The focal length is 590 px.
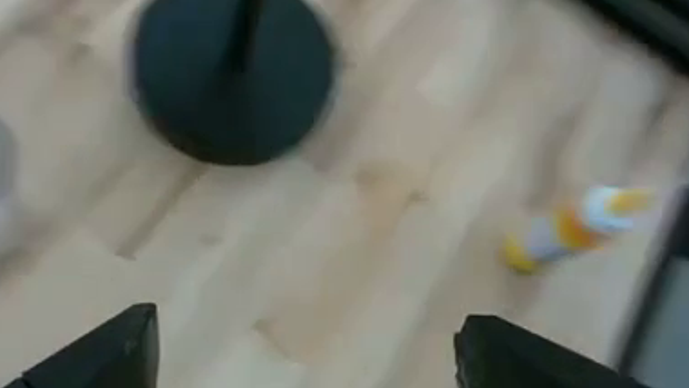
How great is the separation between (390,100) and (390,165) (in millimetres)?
57

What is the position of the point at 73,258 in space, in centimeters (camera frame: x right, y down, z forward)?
(-17.3, 4.1, 35.4)

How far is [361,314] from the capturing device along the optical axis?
0.402 metres

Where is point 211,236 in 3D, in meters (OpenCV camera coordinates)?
(-0.090, 0.029, 0.389)

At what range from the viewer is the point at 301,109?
0.417 meters

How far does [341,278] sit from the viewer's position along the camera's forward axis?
407 mm

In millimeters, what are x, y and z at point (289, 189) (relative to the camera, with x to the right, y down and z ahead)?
(-40, -3, 420)

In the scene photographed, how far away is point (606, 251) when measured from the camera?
485 mm

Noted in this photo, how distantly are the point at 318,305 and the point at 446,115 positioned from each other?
0.192 meters

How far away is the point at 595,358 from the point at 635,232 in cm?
11.3

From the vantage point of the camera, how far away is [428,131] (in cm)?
47.6

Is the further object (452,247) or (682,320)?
(682,320)

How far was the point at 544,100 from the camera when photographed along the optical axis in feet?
1.716

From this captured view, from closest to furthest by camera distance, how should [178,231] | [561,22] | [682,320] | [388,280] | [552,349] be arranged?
[552,349], [178,231], [388,280], [682,320], [561,22]

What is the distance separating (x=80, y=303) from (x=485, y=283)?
281mm

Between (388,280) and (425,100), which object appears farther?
(425,100)

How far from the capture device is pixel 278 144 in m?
0.402

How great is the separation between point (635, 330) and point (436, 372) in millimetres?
166

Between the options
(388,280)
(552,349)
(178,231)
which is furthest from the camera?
(388,280)

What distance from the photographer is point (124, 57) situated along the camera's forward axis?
41.8cm

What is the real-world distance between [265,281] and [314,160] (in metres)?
0.100

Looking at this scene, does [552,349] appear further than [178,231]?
No

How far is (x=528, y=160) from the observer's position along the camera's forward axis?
1.622ft
